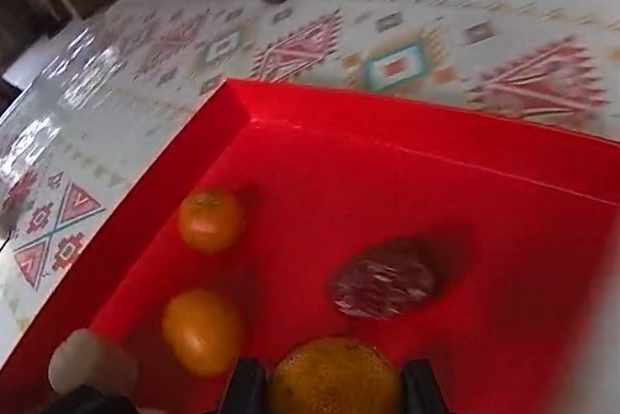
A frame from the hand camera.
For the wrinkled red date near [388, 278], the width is 2.6 cm.
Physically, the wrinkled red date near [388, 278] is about 3.9 cm in length.
